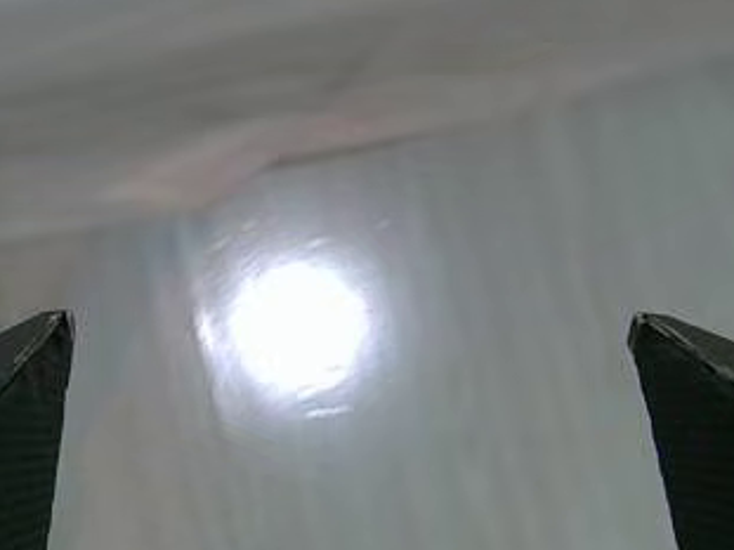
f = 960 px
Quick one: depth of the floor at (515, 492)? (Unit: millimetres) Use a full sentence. The range from the camera to the floor at (515, 492) is 659 mm.
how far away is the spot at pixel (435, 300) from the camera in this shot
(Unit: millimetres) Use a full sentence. The distance from the camera to the spot at pixel (435, 300) is 668 mm.
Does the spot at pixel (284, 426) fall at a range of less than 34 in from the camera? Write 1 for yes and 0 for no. 1
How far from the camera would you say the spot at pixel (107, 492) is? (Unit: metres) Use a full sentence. The range from the camera to the spot at pixel (107, 492) is 0.620 m.
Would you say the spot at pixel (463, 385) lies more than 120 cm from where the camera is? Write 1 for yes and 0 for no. 0
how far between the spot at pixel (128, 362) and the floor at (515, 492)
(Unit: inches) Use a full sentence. Taking depth into account, the spot at pixel (128, 362) and the floor at (515, 492) are 10.7 in apart.
